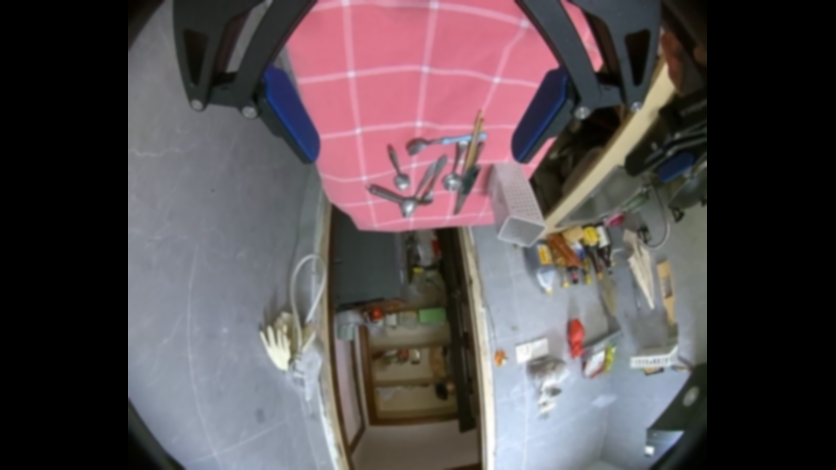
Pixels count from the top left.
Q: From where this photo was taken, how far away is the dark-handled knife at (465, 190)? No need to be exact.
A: 542 millimeters
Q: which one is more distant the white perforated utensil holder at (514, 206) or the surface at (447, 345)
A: the surface at (447, 345)
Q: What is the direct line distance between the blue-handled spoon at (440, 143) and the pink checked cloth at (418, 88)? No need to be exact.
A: 126 millimeters
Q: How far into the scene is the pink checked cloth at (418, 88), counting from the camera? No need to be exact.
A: 274 millimeters
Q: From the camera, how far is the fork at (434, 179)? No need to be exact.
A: 493 millimeters
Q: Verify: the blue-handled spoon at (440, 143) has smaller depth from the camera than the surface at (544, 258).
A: yep
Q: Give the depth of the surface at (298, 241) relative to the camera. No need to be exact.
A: 1012 millimeters
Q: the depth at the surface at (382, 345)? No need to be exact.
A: 2063 millimeters
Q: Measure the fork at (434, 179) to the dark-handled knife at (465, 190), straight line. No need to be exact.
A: 97 millimeters
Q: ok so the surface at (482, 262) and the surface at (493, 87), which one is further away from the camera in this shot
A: the surface at (482, 262)
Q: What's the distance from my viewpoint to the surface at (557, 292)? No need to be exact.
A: 942 millimeters
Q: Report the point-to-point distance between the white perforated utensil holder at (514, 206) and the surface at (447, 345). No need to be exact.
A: 1909 millimeters
